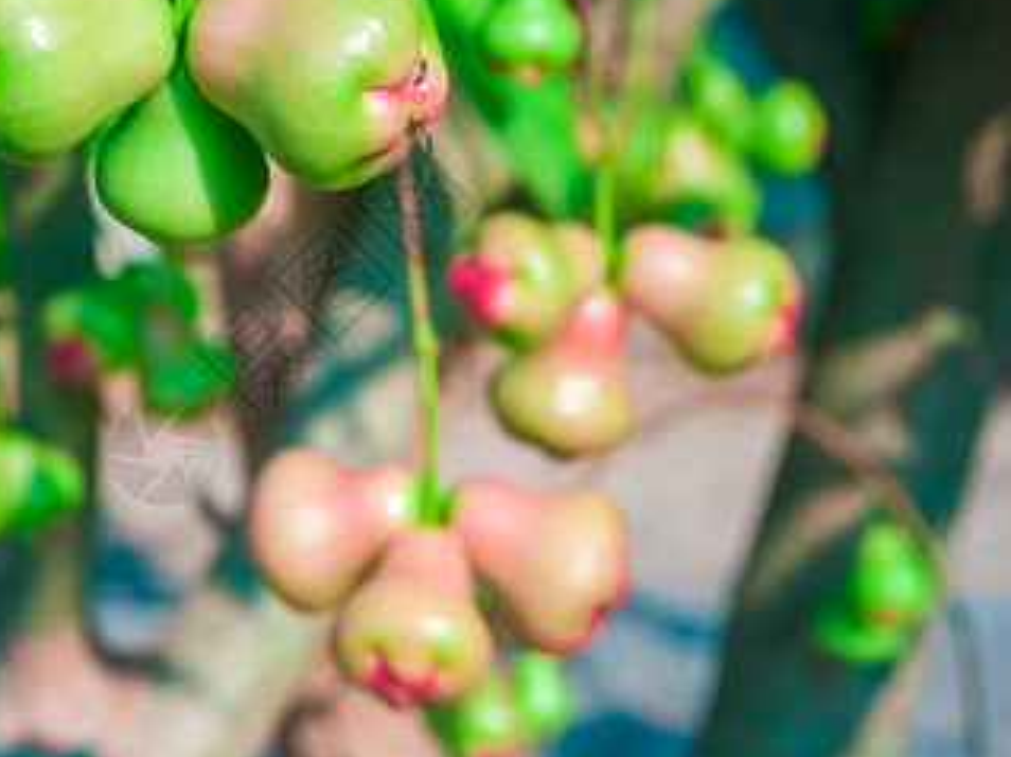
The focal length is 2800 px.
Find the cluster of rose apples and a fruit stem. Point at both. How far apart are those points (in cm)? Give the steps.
Cluster of rose apples: pixel (433, 570), depth ≈ 64.1 cm
Fruit stem: pixel (424, 354), depth ≈ 62.1 cm
Difference across the image ≈ 5.0 cm
Depth difference = 64.1 - 62.1 = 2.0 cm
Distance = √(difference across the image² + depth difference²) = √(5.0² + 2.0²) = 5.4 cm
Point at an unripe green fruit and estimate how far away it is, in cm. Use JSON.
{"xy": [322, 68], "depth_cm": 50.8}
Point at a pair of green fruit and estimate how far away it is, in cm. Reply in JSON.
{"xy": [192, 81], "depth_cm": 53.4}
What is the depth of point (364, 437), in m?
0.785
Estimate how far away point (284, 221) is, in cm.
81.5
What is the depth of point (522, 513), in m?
0.649
